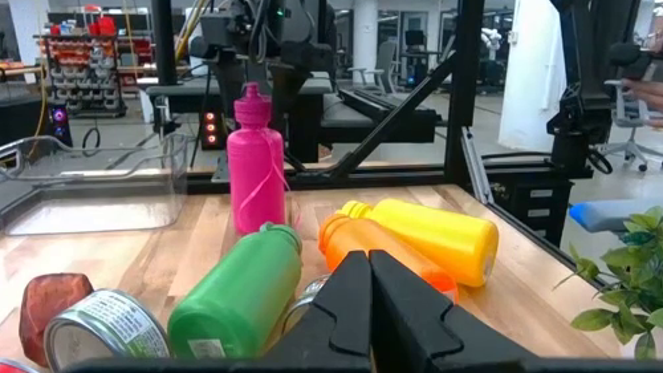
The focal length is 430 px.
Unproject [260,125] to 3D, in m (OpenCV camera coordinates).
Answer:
(-0.089, -0.076, 0.537)

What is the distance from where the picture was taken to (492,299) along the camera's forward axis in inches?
17.18

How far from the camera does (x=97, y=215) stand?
0.590m

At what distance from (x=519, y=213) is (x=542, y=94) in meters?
3.141

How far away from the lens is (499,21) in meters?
4.426

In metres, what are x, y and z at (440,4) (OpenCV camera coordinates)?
(1.087, -1.806, 4.277)

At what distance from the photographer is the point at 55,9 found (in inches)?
160.39

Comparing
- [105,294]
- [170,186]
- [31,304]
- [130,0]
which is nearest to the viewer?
[105,294]

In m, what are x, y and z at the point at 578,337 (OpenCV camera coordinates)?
(0.220, 0.135, 0.379)

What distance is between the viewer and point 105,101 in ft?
13.400

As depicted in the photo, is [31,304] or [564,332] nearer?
[31,304]

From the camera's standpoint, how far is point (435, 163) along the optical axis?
0.874 metres

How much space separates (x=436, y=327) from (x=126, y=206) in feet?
2.001

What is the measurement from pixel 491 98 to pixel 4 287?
4757 mm

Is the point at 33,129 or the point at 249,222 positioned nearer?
the point at 249,222

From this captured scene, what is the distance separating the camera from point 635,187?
10.086 ft

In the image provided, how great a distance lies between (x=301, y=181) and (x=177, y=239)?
267 mm

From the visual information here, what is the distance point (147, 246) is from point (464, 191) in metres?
0.526

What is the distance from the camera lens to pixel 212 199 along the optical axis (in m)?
0.720

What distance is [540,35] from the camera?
11.342ft

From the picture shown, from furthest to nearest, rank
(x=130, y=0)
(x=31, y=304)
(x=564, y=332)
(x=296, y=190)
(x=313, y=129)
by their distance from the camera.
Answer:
(x=130, y=0) > (x=313, y=129) > (x=296, y=190) > (x=564, y=332) > (x=31, y=304)

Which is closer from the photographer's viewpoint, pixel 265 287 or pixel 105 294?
pixel 105 294

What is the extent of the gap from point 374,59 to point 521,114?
59.34 inches
